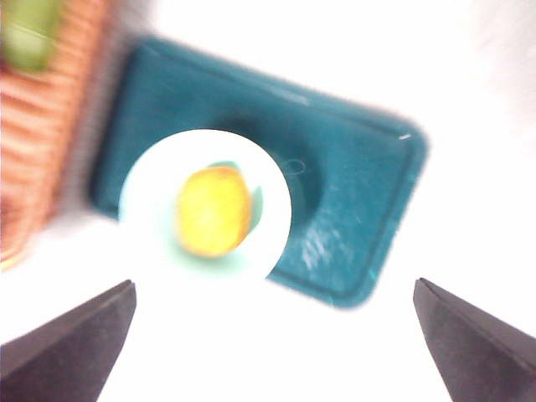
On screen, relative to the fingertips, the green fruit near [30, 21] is higher.
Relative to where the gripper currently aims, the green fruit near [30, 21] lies 0.177 meters to the left and 0.094 meters up.
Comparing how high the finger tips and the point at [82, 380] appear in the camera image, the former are higher.
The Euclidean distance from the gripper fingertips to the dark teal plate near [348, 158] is 0.205 meters.
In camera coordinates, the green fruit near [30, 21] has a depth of 0.272 meters.
